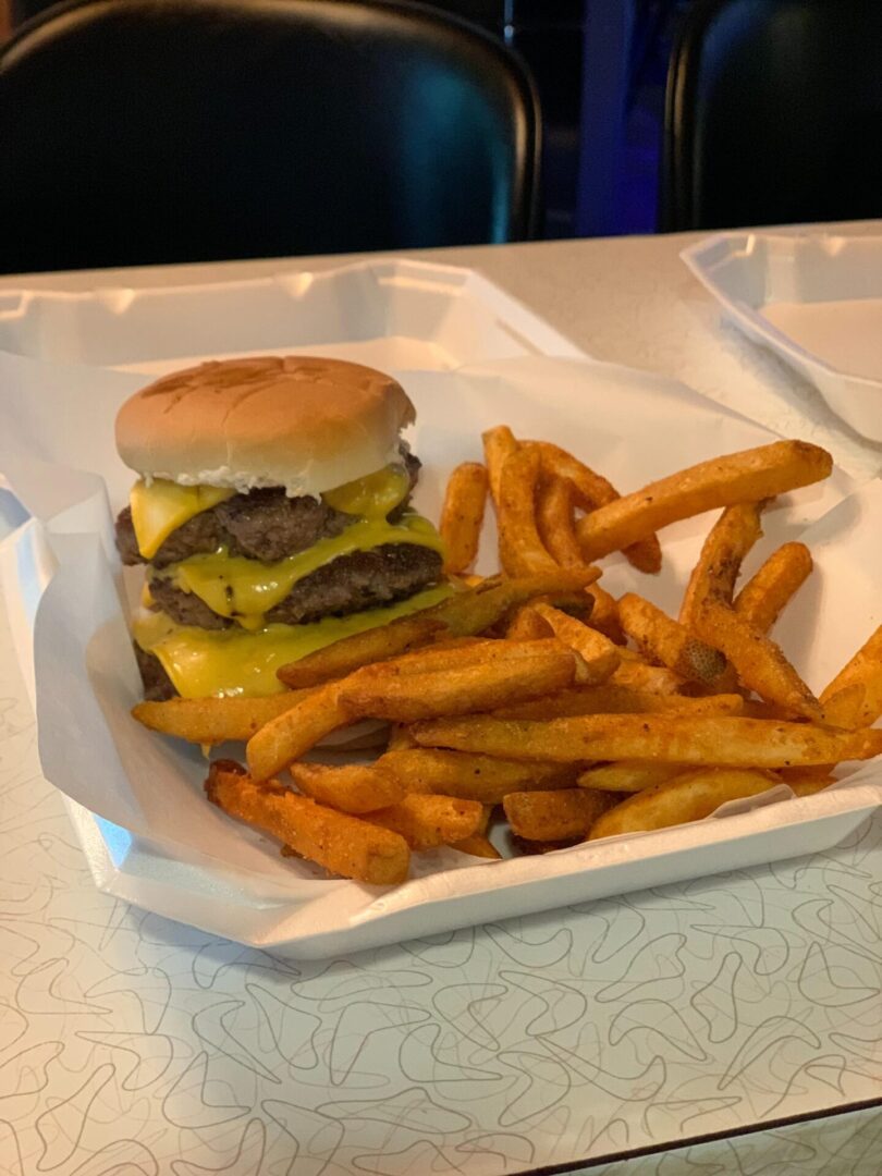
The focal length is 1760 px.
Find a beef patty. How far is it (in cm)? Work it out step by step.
Location: (248, 526)
Opposite edges: (119, 552), (415, 481)
Span in pixels = √((415 - 119)² + (552 - 481)²) = 304 px
Physical span ≈ 10.1 cm
Distance from the camera = focal length × physical span / span in pixels = 1760 × 10.1 / 304 = 58.5 cm
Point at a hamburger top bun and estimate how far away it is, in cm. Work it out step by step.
Location: (265, 424)
Opposite edges: (117, 430), (413, 416)
Span in pixels = √((413 - 117)² + (430 - 416)²) = 296 px
Physical span ≈ 9.8 cm
Distance from the camera = focal length × physical span / span in pixels = 1760 × 9.8 / 296 = 58.3 cm
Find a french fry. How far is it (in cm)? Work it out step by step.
Location: (701, 493)
Opposite edges: (578, 535), (823, 451)
Span in pixels = √((823 - 578)² + (535 - 451)²) = 259 px
Physical span ≈ 8.9 cm
Distance from the camera = focal length × physical span / span in pixels = 1760 × 8.9 / 259 = 60.5 cm
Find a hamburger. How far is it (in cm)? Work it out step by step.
Location: (267, 518)
Opposite edges: (166, 697), (347, 364)
Span in pixels = √((347 - 166)² + (697 - 364)²) = 379 px
Physical span ≈ 12.7 cm
Distance from the camera = focal length × physical span / span in pixels = 1760 × 12.7 / 379 = 59.0 cm
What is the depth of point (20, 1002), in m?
0.47
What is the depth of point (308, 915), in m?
0.47
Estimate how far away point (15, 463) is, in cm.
63.8
